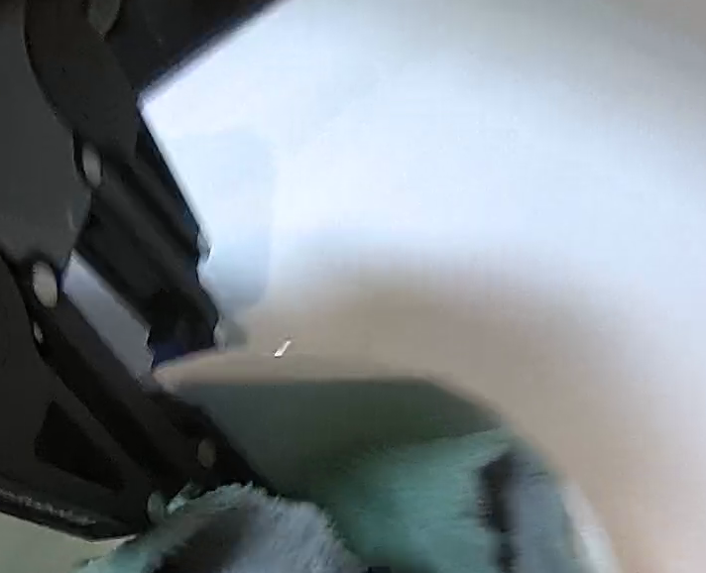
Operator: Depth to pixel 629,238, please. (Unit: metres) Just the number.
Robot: 0.359
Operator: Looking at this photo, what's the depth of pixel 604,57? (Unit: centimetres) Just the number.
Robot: 42.3
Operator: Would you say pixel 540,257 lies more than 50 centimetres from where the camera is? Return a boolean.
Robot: false
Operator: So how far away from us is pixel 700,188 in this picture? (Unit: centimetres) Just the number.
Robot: 36.2
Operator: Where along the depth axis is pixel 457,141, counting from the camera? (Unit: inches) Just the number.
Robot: 16.4
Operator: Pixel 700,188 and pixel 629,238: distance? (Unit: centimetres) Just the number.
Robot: 5.3
